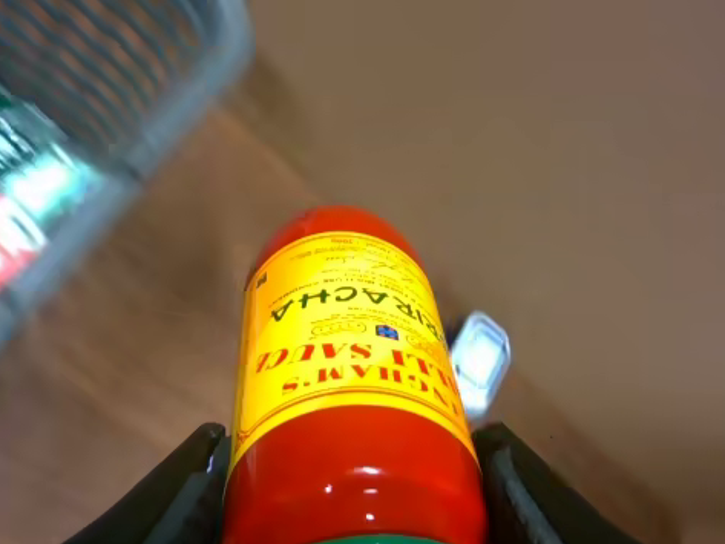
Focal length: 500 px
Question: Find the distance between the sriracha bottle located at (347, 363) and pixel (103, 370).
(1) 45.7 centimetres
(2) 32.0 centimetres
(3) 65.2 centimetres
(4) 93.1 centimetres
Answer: (1) 45.7 centimetres

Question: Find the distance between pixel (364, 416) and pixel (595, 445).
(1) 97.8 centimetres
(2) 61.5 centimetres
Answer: (1) 97.8 centimetres

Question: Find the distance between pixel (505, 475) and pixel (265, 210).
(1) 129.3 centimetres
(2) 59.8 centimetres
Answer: (2) 59.8 centimetres

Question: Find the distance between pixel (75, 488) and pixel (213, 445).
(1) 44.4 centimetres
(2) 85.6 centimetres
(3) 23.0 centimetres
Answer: (1) 44.4 centimetres

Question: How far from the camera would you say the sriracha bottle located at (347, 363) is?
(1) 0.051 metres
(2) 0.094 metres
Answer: (2) 0.094 metres

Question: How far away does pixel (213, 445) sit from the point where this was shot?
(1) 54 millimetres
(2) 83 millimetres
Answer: (2) 83 millimetres

